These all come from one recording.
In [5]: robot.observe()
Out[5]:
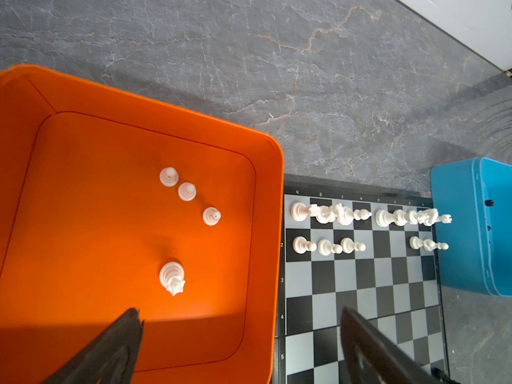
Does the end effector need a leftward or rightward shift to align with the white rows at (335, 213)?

Right

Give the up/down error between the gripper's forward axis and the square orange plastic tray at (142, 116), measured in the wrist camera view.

Up by 6.5 cm

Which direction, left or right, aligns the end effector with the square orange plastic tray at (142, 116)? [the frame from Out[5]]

Left

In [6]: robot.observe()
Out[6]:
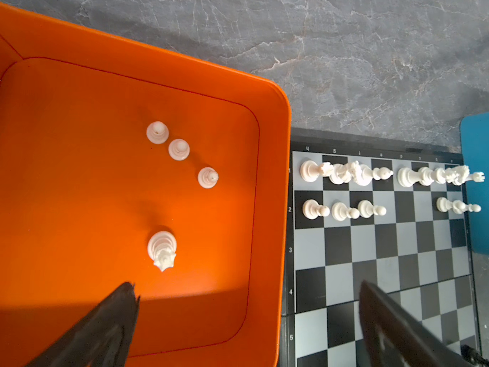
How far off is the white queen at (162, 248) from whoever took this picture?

14.6 cm

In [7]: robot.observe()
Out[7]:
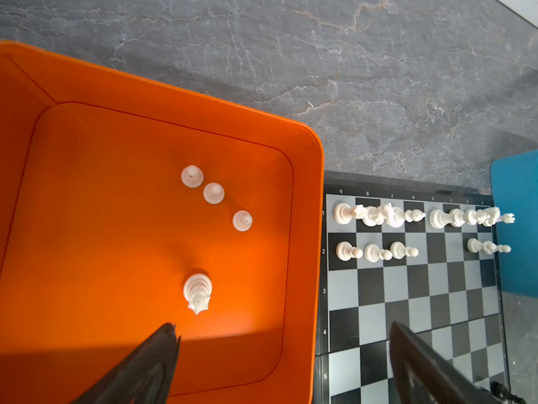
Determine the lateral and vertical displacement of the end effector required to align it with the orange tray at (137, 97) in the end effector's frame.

Left by 9.0 cm, up by 7.9 cm

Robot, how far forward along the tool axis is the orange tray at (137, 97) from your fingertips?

9.4 cm

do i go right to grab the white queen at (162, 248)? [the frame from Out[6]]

No

